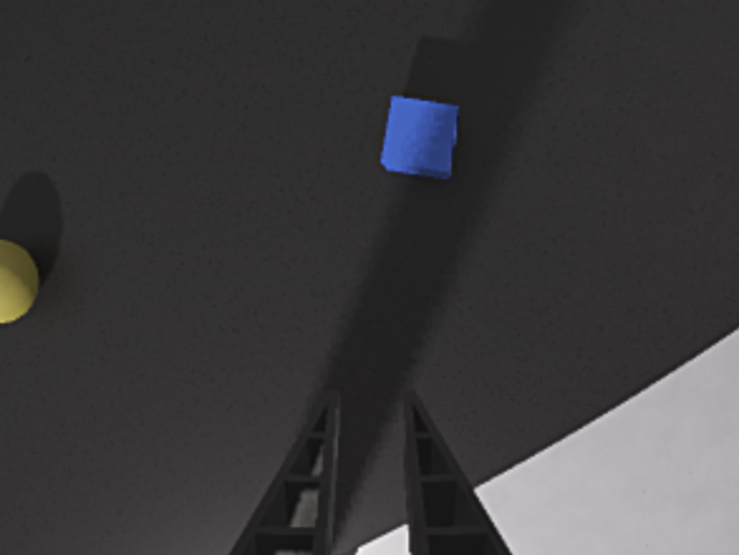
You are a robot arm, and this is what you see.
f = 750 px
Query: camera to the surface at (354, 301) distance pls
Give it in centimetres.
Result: It's roughly 46.9 cm from the lens.
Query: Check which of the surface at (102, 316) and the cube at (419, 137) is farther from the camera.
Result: The surface at (102, 316) sits farther back.
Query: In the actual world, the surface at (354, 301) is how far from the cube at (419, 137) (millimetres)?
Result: The distance is about 113 mm.
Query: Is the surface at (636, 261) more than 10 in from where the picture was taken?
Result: yes
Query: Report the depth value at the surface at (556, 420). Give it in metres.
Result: It's roughly 0.455 m from the lens.
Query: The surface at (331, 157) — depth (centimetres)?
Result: Estimated at 46.9 cm.
